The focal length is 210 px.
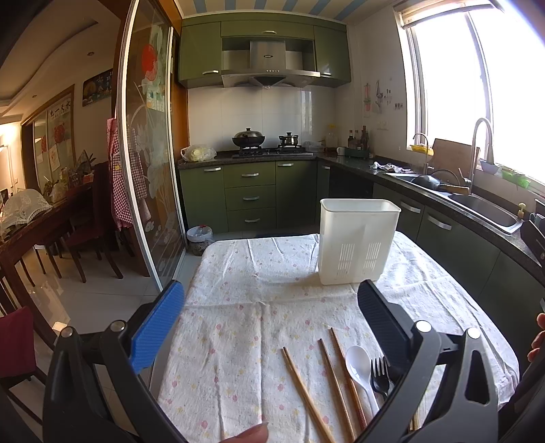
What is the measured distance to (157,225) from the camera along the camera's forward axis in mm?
1271

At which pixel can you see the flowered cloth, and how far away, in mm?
(238, 324), 316 mm

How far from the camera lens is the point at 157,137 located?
127.5cm

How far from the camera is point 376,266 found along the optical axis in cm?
37.3

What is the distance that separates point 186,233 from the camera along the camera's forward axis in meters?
1.817

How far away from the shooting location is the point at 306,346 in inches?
10.61

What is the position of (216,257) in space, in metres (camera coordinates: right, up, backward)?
(-0.134, -0.082, -0.505)

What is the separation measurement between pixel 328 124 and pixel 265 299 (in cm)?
247.2

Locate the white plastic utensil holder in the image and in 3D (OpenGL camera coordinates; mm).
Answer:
(357, 242), at (155, -32, -349)

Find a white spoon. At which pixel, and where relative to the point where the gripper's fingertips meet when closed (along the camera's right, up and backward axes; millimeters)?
(357, 364), offset (123, -162, -97)

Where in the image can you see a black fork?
(379, 372)

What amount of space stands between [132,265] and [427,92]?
3040mm

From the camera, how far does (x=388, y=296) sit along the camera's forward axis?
0.338 metres

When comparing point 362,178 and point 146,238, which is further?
point 362,178

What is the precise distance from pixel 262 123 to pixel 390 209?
217.5 cm

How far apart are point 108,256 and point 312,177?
2.015 meters

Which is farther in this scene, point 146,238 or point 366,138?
point 366,138

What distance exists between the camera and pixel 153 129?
119.1cm

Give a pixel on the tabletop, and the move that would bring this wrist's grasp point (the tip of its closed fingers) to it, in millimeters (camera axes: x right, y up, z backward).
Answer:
(259, 283), offset (-22, -84, -283)

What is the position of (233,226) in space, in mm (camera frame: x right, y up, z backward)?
(-371, -23, -2058)

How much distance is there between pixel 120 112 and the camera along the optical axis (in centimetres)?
71.2
